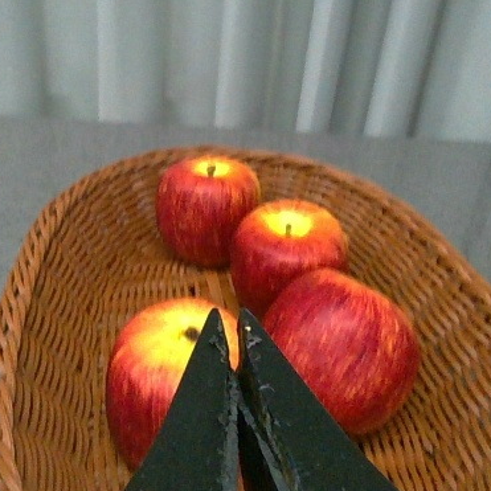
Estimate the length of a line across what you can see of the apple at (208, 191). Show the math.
Real size ~ 7.3 cm
Edges: (176, 254), (226, 158)
Size in the image = sqrt((226 - 176)**2 + (254 - 158)**2) = 108 px
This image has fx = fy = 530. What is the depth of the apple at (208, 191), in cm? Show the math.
Distance = focal length * real size / size in the image = 530 * 7.3 / 108 = 35.8 cm
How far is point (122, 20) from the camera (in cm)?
58.2
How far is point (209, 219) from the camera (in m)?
0.327
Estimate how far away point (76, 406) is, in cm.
25.1
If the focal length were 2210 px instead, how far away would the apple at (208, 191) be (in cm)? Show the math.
Distance = focal length * real size / size in the image = 2210 * 7.3 / 108 = 149.4 cm
